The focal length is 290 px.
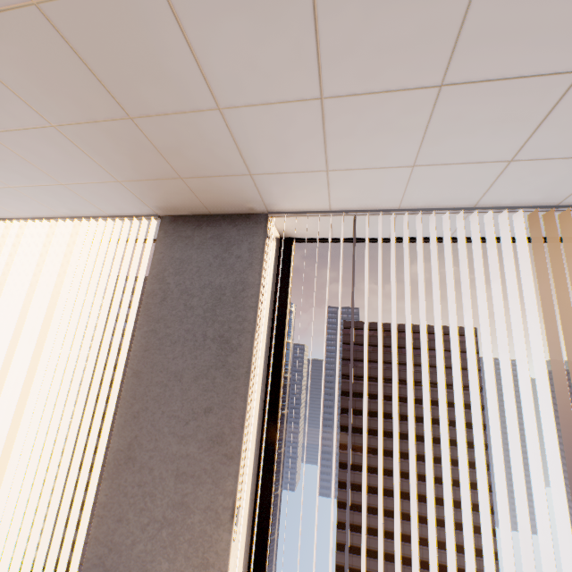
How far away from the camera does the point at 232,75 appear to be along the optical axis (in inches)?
48.7

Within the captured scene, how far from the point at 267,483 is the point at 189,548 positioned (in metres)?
0.63

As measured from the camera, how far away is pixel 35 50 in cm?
120

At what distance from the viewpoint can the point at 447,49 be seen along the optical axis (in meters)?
1.07

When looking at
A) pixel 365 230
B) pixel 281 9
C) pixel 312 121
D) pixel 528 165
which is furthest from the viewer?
pixel 365 230

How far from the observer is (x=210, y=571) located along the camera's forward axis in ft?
5.65

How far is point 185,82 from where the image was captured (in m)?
1.29

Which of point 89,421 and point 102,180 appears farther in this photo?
point 89,421

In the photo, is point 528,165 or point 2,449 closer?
point 528,165

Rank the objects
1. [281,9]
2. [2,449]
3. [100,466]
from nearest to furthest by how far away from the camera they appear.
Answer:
[281,9] < [100,466] < [2,449]

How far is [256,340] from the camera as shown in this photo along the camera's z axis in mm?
2121

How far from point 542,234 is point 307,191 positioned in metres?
1.94

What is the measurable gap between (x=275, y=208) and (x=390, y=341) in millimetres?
57877

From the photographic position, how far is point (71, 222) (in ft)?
9.29

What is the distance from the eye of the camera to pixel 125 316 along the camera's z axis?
7019 centimetres

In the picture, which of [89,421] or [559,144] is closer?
[559,144]

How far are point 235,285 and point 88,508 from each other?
8348cm

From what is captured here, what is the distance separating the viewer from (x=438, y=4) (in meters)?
0.94

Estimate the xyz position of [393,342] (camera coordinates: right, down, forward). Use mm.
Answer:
(20746, 10933, 55094)

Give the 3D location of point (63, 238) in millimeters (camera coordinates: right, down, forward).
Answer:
(-2539, -547, 3270)

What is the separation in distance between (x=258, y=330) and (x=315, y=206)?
102 centimetres

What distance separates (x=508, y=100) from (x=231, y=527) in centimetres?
269

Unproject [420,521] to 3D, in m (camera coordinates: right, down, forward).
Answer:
(21.97, 38.47, 46.72)
